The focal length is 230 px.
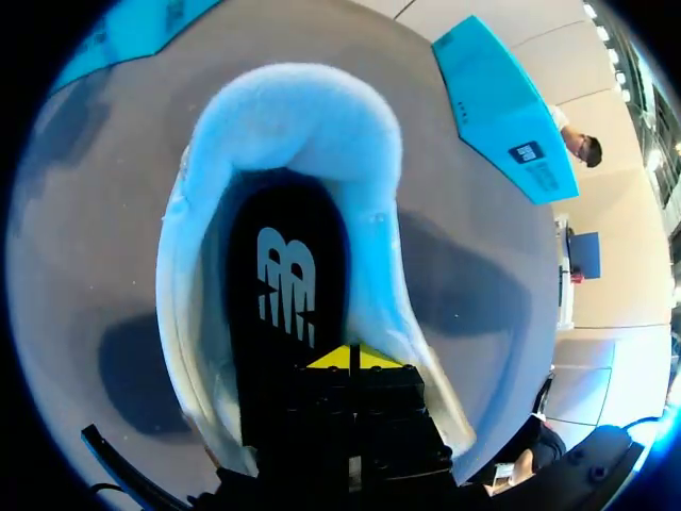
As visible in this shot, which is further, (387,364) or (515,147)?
(515,147)

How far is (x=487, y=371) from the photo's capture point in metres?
0.26

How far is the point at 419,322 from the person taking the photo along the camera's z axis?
7.80 inches

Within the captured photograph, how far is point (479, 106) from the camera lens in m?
0.23

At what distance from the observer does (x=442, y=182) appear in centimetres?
22.9

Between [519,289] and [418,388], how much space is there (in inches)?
14.82

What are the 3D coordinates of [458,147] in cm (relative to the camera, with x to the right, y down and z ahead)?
(14.1, -15.8, 25.7)

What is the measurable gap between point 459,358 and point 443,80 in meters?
0.44

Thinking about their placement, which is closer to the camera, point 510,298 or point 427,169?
point 427,169

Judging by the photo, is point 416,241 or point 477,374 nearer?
point 416,241

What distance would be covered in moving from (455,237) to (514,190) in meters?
0.27

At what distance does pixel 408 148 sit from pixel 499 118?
0.495 ft

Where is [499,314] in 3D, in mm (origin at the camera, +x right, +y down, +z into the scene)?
(215, 79, 279)

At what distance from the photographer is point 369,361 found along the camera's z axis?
86 mm

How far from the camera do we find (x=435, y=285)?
210 millimetres

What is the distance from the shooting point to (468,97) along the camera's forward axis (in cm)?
23.9

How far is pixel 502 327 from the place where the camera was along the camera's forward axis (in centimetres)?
28.6

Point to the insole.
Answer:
(282, 289)
